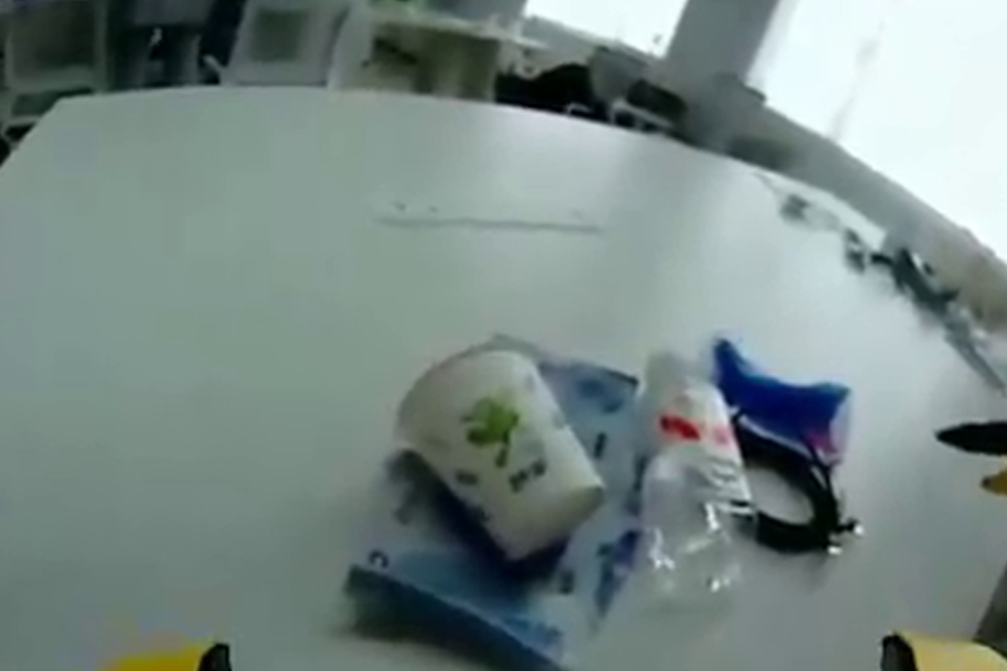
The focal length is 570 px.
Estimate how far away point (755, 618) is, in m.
0.284
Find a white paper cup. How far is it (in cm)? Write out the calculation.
Position in the image: (480, 416)
Edge pixels: (437, 366), (578, 526)
Size in pixels = √((578 − 437)² + (526 − 366)²) = 213 px
True size ≈ 9.2 cm
Distance = focal length × true size ÷ size in pixels = 570 × 9.2 ÷ 213 = 24.6 cm
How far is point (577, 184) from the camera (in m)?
0.778
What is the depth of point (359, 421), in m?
0.309
